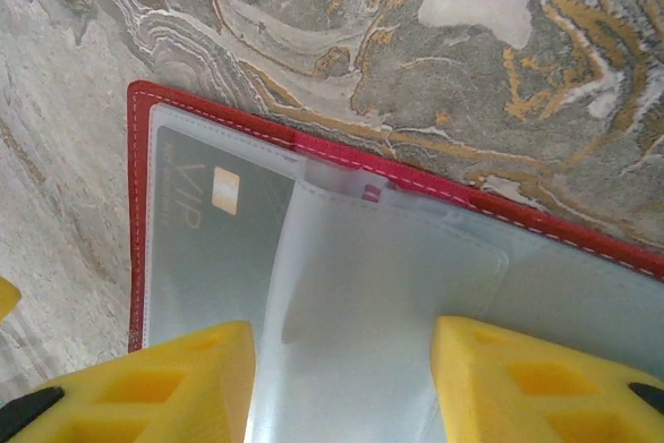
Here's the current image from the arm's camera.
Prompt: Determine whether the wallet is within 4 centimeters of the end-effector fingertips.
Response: Yes

